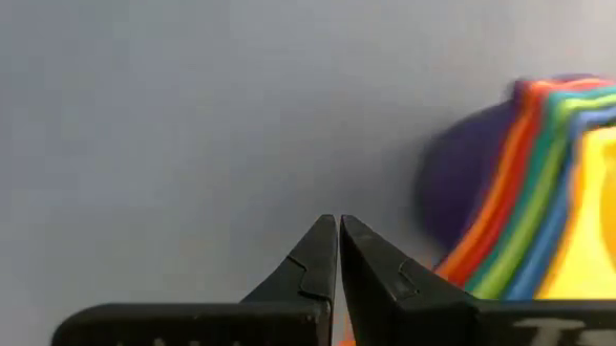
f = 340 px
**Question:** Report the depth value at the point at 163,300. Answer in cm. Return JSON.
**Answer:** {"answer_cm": 12.8}

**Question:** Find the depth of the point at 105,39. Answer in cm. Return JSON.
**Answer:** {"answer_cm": 12.8}

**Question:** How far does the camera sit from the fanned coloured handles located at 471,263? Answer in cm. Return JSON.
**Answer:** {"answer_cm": 9.7}

